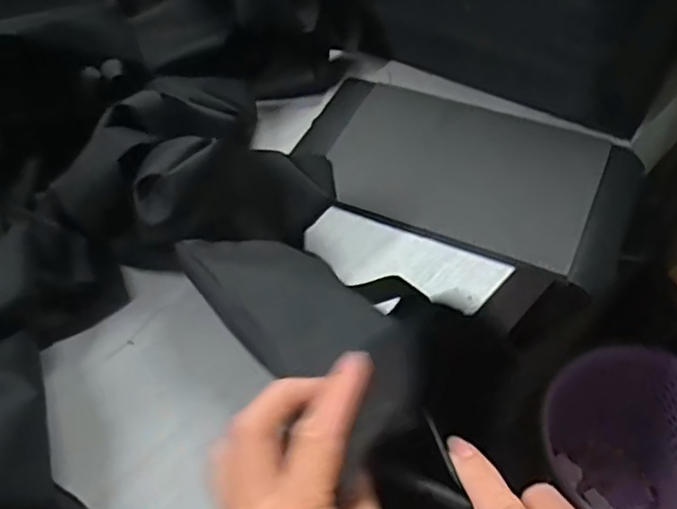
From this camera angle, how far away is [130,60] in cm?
51.8

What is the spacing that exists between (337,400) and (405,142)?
0.332 meters

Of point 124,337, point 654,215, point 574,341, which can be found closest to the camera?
point 124,337

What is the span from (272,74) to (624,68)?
30.8cm

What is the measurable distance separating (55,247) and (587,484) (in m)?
0.934

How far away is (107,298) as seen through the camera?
48.7 cm

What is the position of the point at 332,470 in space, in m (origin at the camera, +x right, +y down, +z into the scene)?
(-0.002, 0.089, 0.265)

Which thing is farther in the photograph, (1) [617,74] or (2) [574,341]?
(2) [574,341]

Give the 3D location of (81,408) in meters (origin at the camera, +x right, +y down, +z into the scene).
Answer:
(-0.177, 0.105, 0.439)

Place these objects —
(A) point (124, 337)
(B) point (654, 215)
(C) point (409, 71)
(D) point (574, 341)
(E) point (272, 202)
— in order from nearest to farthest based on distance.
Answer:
(E) point (272, 202)
(A) point (124, 337)
(C) point (409, 71)
(B) point (654, 215)
(D) point (574, 341)

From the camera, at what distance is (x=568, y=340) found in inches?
38.63

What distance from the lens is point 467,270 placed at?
487 millimetres

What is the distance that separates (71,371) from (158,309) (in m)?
0.075

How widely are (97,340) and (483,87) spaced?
0.401 m

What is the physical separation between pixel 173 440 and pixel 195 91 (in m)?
0.279

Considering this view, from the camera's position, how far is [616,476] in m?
1.073

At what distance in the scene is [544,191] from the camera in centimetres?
52.2

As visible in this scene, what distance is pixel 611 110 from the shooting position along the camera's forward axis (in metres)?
0.538

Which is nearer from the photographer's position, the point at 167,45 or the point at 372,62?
the point at 167,45

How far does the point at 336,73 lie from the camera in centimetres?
63.8

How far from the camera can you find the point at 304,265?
38.9cm

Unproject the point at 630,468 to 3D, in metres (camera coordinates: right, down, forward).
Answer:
(0.492, 0.359, 1.077)

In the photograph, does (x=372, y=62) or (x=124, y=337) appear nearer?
(x=124, y=337)
